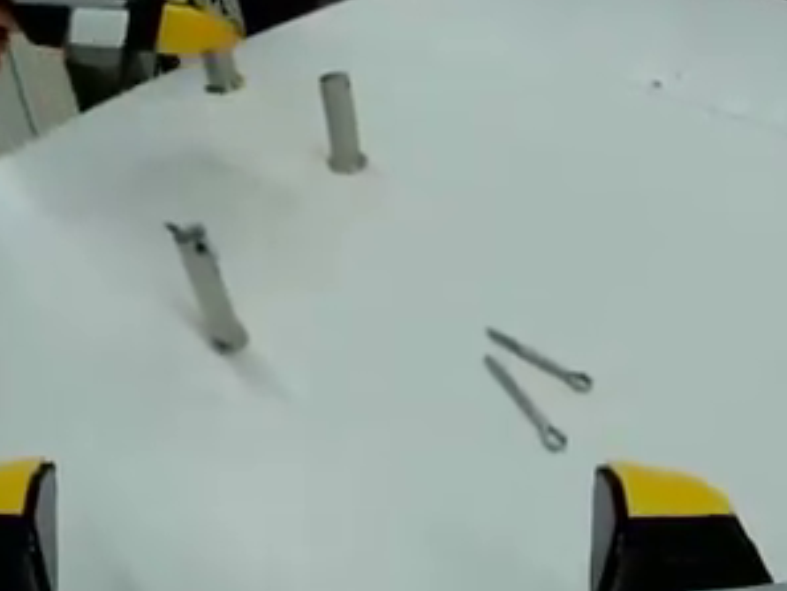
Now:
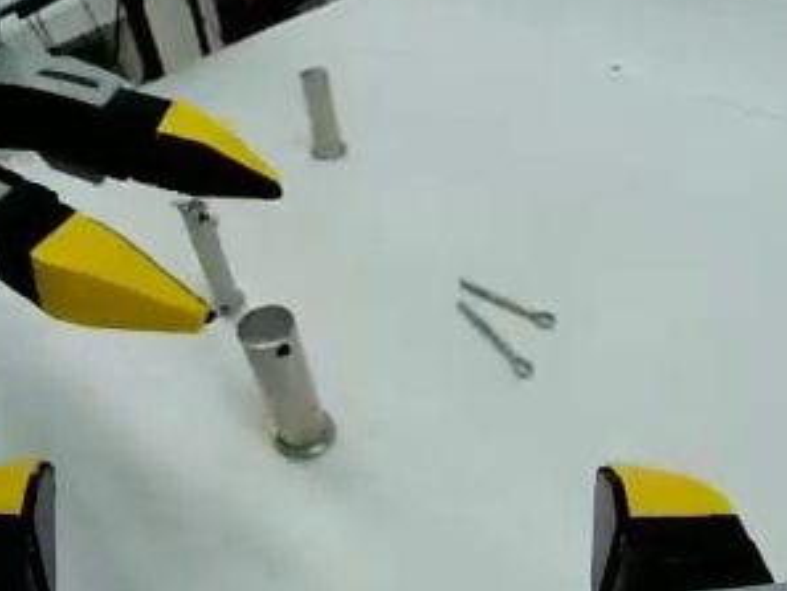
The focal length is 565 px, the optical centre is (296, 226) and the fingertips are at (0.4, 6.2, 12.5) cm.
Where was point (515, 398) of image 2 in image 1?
[543, 473]
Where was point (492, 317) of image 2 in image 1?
[522, 376]
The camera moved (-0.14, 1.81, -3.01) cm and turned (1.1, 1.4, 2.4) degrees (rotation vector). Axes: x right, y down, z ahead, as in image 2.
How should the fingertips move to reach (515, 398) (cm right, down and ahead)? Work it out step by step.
Same point in image 1: (543, 473)
Lens distortion: too large to triangulate
Depth by eye: about 20.6 cm
Right of the camera: about 8.7 cm
Down from the camera: about 6.9 cm
Offset = (right, down, depth) - fingertips = (8.7, 6.9, 20.6) - (0.4, 6.2, 12.5) = (8.3, 0.7, 8.1) cm
Between the fingers? no
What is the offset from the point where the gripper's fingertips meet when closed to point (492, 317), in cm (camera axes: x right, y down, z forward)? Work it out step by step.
Same point in image 1: (522, 376)
Lens distortion: too large to triangulate
Depth by eye: about 24.5 cm
Right of the camera: about 8.9 cm
Down from the camera: about 4.2 cm
Offset = (right, down, depth) - fingertips = (8.9, 4.2, 24.5) - (0.4, 6.2, 12.5) = (8.5, -2.0, 12.0) cm
Between the fingers? no
